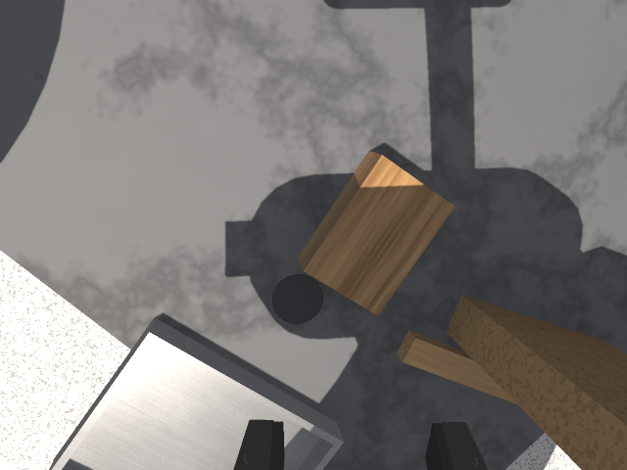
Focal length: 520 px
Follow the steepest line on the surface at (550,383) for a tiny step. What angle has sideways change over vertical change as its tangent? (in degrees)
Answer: 0 deg
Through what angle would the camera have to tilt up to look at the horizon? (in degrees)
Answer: 73 deg
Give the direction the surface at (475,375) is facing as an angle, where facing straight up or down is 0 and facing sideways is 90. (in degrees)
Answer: 0 deg
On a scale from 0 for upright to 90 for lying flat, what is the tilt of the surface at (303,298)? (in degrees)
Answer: 90 deg
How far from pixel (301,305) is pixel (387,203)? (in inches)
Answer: 2.4 inches
